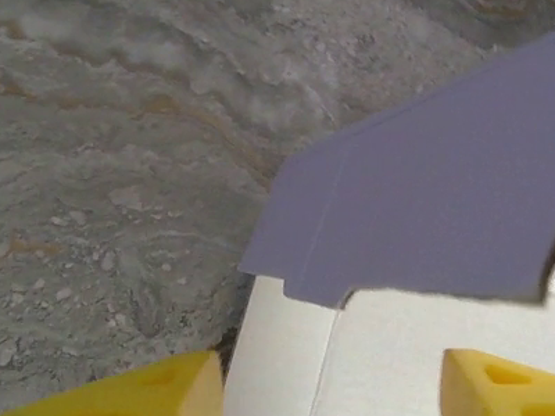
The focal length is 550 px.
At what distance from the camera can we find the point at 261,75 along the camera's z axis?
201 mm

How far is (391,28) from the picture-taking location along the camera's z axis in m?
0.220

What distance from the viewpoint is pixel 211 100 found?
0.194 m

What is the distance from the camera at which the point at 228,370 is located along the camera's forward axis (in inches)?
7.39

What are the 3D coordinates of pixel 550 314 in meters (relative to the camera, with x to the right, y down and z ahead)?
(0.118, 0.046, 0.230)

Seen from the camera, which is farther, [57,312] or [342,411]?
[342,411]

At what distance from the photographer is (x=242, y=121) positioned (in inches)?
7.76

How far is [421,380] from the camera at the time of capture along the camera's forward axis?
20.9 centimetres

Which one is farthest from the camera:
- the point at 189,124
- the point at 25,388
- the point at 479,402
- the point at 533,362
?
the point at 533,362

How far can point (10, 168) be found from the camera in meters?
0.174

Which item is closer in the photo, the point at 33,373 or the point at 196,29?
the point at 33,373

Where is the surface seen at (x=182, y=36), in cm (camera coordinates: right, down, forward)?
(-3.4, -6.1, 19.3)

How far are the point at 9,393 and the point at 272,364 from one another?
0.081 metres

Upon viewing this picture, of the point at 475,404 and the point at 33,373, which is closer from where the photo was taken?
the point at 475,404

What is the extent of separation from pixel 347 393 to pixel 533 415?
138mm

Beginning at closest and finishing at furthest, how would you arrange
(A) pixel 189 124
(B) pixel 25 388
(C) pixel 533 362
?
(B) pixel 25 388 → (A) pixel 189 124 → (C) pixel 533 362

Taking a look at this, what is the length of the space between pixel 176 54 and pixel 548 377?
0.158 meters

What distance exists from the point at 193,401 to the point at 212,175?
120 millimetres

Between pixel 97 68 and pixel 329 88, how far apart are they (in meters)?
0.084

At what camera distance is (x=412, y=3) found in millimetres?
224

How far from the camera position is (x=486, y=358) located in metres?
0.083

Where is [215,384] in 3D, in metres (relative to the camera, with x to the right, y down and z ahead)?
(-0.010, 0.029, 0.092)
